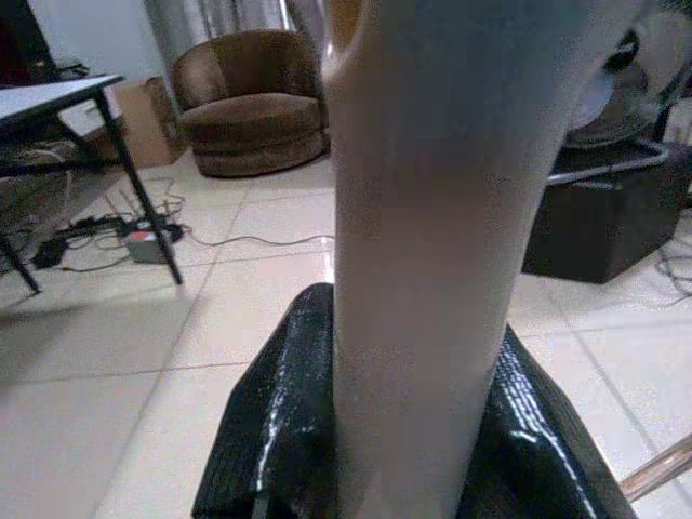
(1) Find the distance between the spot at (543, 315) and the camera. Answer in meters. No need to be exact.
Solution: 1.02 m
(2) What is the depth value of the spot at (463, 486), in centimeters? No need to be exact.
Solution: 6 cm
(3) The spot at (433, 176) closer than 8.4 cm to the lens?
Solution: Yep
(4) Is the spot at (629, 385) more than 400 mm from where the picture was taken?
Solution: Yep
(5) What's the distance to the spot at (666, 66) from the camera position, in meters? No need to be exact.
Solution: 0.91 m
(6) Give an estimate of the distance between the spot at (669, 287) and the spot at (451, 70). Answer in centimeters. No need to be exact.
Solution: 127 cm
